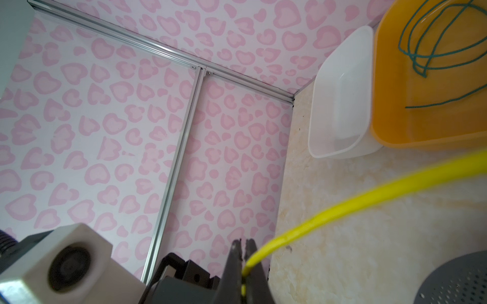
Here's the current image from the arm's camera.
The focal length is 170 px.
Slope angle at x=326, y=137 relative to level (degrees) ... 80
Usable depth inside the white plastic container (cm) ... 6.8
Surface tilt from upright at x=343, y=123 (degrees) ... 87
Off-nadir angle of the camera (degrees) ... 76
